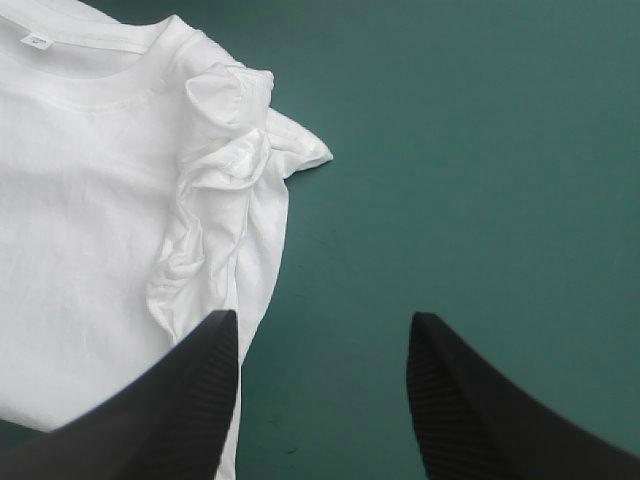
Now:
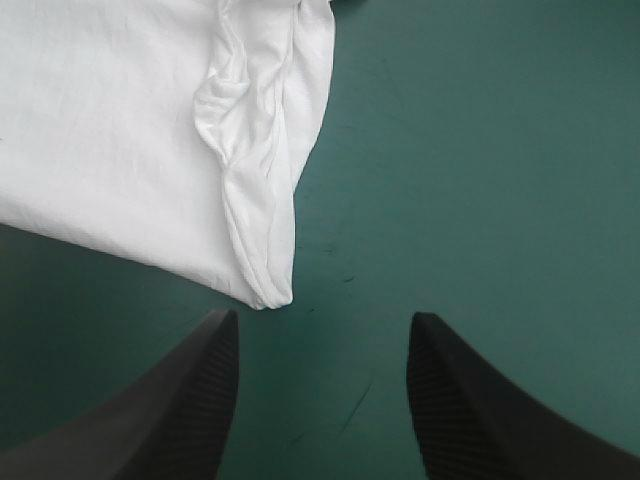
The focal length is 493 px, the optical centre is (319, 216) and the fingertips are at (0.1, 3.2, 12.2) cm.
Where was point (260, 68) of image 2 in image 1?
[214, 250]
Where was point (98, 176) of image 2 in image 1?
[46, 350]
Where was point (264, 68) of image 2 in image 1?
[218, 250]
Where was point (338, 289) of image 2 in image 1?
[281, 461]
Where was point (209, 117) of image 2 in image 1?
[161, 297]
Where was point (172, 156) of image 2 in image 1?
[122, 328]
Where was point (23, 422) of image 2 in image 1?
out of view
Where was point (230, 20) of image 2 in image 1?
[187, 204]
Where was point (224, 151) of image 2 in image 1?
[175, 331]
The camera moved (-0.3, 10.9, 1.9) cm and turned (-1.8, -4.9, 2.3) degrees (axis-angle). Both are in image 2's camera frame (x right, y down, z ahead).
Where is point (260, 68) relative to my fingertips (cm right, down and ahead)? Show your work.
Match in image 1: (214, 250)
Lens distortion: small
Corrected for the turn = (214, 250) rotated by (1.8, 4.9, -2.3) degrees = (259, 237)
Disparity in y = 237 - 68 = 169 px
Pixels from centre = 237 - 216 = 21 px
Depth = (focal length * move down - pixels from centre * move ahead) / disparity = (493 * 10.9 - 21 * 1.9) / 169 = (5373.7 - 39.9) / 169 = 5333.8 / 169 = 31.6 cm
Right of the camera = (x - centre x) * depth / focal length = (260 - 319) * 31.6 / 493 = -3.8 cm
Down from the camera = (y - centre y) * depth / focal length = (68 - 216) * 31.6 / 493 = -9.5 cm
From the fingertips = (right, down, depth) - fingertips = (-3.8, -9.5, 31.6) - (0.1, 3.2, 12.2) = (-3.9, -12.7, 19.4) cm
Would closing now pinch that exact spot? no
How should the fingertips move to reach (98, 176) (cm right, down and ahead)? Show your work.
Match in image 1: (46, 350)
Lens distortion: small
Corrected for the turn = (46, 350) rotated by (1.8, 4.9, -2.3) degrees = (106, 338)
Disparity in y = 338 - 176 = 162 px
Pixels from centre = 338 - 216 = 122 px
Depth = (focal length * move down - pixels from centre * move ahead) / disparity = (493 * 10.9 - 122 * 1.9) / 162 = (5373.7 - 231.8) / 162 = 5141.9 / 162 = 31.7 cm
Right of the camera = (x - centre x) * depth / focal length = (98 - 319) * 31.7 / 493 = -14.2 cm
Down from the camera = (y - centre y) * depth / focal length = (176 - 216) * 31.7 / 493 = -2.6 cm
From the fingertips = (right, down, depth) - fingertips = (-14.2, -2.6, 31.7) - (0.1, 3.2, 12.2) = (-14.3, -5.8, 19.5) cm
Would closing now pinch that exact spot? no
